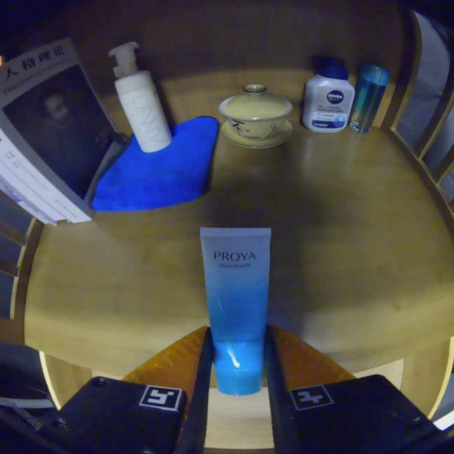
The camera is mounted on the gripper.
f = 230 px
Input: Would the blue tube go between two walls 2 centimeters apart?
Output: no
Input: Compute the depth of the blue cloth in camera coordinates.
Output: Approximately 22.3 centimeters.
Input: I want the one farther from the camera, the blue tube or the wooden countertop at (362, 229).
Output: My answer is the wooden countertop.
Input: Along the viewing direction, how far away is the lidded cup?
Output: The camera is 19.8 centimeters from the lidded cup.
